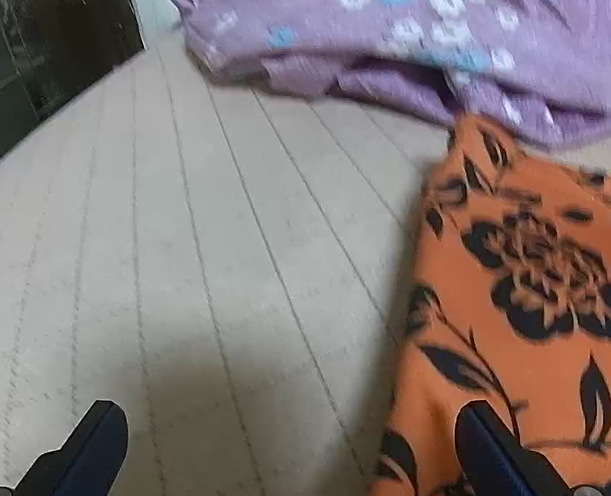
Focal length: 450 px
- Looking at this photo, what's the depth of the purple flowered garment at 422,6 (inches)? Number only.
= 11.0
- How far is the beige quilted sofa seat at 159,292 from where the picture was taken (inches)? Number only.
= 8.2
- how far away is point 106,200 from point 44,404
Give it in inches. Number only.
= 5.8
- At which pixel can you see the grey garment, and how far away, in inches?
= not visible
